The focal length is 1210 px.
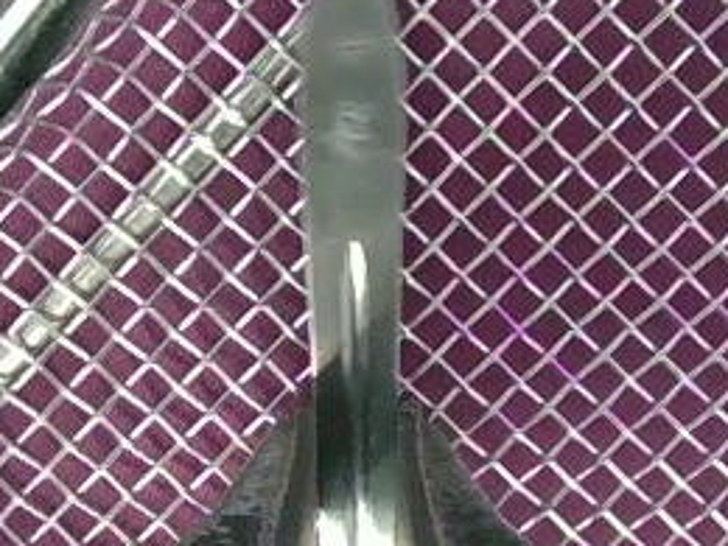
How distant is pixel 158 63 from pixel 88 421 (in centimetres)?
4.6

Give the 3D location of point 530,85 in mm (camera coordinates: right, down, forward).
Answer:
(20, -22, 142)

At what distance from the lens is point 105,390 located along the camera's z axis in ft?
0.510

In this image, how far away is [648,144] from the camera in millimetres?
144

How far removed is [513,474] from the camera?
157 mm

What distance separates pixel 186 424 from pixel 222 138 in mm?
38

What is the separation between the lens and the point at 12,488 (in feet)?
0.516

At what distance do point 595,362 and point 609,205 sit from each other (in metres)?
0.020

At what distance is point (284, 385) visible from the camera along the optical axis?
6.05 inches

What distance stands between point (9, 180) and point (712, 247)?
86 millimetres

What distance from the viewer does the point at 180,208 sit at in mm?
147

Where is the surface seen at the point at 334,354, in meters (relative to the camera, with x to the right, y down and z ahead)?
(-0.003, 0.009, 0.129)

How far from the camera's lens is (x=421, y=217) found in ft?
0.484

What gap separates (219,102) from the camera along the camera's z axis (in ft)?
0.470

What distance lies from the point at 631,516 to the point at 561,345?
1.05 inches

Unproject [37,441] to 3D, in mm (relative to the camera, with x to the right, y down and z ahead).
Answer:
(-43, 22, 157)

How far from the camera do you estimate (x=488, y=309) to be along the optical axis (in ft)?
0.494
